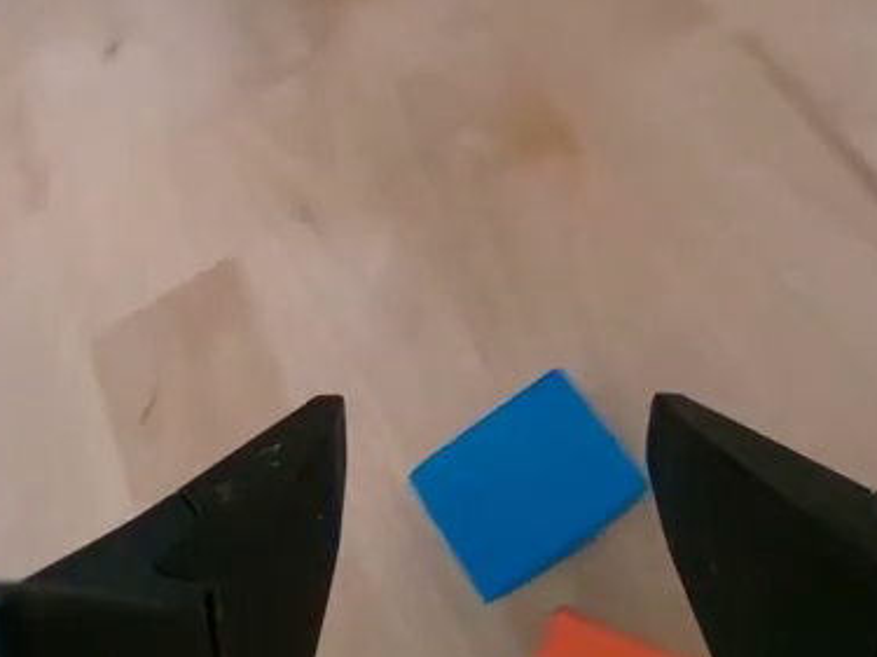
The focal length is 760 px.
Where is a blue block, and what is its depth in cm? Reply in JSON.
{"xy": [529, 482], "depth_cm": 14.1}
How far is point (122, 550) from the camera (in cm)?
6.4
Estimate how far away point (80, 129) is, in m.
0.23
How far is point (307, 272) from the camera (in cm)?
19.4
